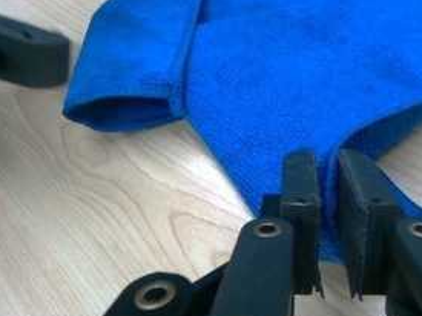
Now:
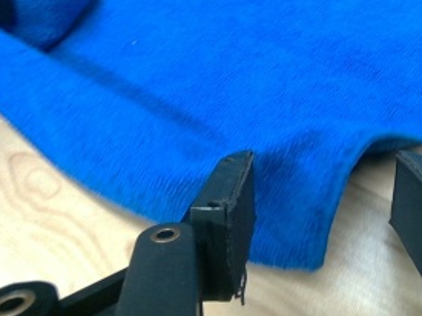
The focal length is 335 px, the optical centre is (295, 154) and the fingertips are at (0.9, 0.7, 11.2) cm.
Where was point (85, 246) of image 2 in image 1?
[129, 211]
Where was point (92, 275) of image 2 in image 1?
[135, 238]
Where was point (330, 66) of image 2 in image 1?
[372, 71]
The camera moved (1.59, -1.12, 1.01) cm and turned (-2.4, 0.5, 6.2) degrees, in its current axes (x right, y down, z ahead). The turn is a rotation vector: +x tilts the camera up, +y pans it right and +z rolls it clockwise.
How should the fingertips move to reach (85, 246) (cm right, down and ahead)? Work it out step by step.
In image 1: (129, 211)
Lens distortion: small
Corrected for the turn = (129, 211) rotated by (2.4, -0.5, -6.2) degrees = (133, 215)
Shift in x = 133 - 85 = 48 px
Pixels from centre = 133 - 295 = -162 px
Depth = (focal length * move right - pixels from centre * move ahead) / shift = (335 * 1.59 - (-162) * 1.01) / 48 = (532.65 - (-163.62)) / 48 = 696.27 / 48 = 14.5 cm
Right of the camera = (x - centre x) * depth / focal length = (85 - 295) * 14.5 / 335 = -9.1 cm
Down from the camera = (y - centre y) * depth / focal length = (246 - 154) * 14.5 / 335 = 4.0 cm
From the fingertips = (right, down, depth) - fingertips = (-9.1, 4.0, 14.5) - (0.9, 0.7, 11.2) = (-10.0, 3.3, 3.3) cm
Between the fingers? no
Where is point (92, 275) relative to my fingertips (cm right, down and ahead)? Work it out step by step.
In image 1: (135, 238)
Lens distortion: small
Corrected for the turn = (135, 238) rotated by (2.4, -0.5, -6.2) degrees = (142, 240)
Shift in x = 142 - 92 = 50 px
Pixels from centre = 142 - 295 = -153 px
Depth = (focal length * move right - pixels from centre * move ahead) / shift = (335 * 1.59 - (-153) * 1.01) / 50 = (532.65 - (-154.53)) / 50 = 687.18 / 50 = 13.7 cm
Right of the camera = (x - centre x) * depth / focal length = (92 - 295) * 13.7 / 335 = -8.3 cm
Down from the camera = (y - centre y) * depth / focal length = (275 - 154) * 13.7 / 335 = 4.9 cm
From the fingertips = (right, down, depth) - fingertips = (-8.3, 4.9, 13.7) - (0.9, 0.7, 11.2) = (-9.2, 4.2, 2.5) cm
Between the fingers? no
